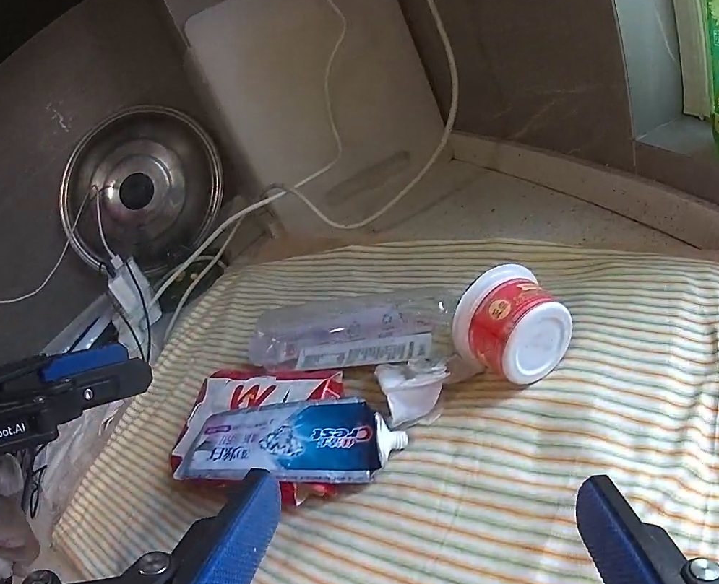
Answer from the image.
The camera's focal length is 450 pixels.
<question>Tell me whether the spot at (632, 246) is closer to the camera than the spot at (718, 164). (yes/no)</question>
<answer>no</answer>
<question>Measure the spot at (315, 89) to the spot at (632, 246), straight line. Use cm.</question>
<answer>Measured in 3D, the distance from the spot at (315, 89) to the spot at (632, 246) is 41.5 cm.</answer>
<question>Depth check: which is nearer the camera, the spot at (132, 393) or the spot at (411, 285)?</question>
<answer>Comparing how far the spot at (132, 393) and the spot at (411, 285) are from the camera, the nearer is the spot at (132, 393).</answer>
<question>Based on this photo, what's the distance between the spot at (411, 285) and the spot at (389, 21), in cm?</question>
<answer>The vector from the spot at (411, 285) to the spot at (389, 21) has a length of 38.3 cm.</answer>
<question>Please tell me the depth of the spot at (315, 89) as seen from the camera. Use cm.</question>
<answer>Along the camera's viewing axis, the spot at (315, 89) is 53.2 cm out.</answer>
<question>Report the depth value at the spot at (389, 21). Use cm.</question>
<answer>From the viewpoint of this photo, the spot at (389, 21) is 52.7 cm away.</answer>
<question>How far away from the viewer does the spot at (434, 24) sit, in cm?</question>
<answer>Looking through the camera, the spot at (434, 24) is about 50.2 cm away.</answer>
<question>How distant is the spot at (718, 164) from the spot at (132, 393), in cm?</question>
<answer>The actual distance between the spot at (132, 393) and the spot at (718, 164) is close to 45.1 cm.</answer>
